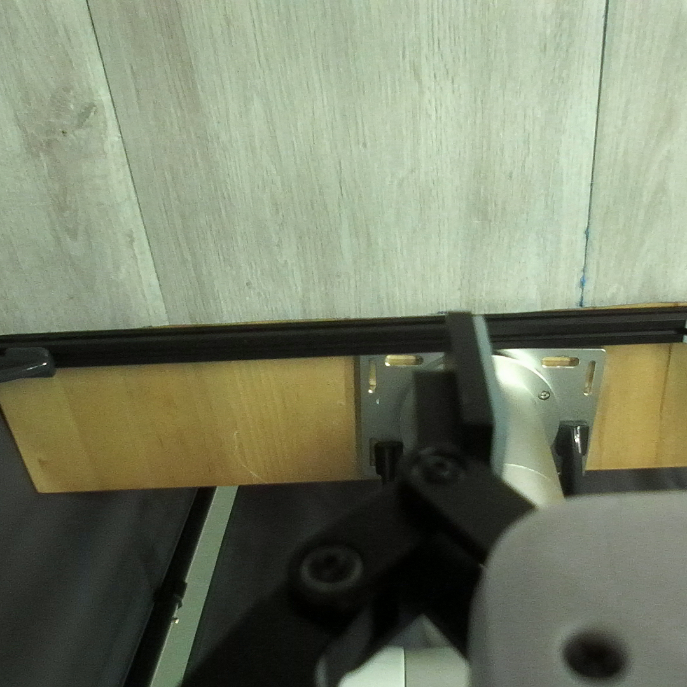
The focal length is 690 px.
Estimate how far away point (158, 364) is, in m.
0.537
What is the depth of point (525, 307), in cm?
50.6
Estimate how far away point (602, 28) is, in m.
0.411
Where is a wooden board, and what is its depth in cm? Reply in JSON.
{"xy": [357, 132], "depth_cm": 44.4}
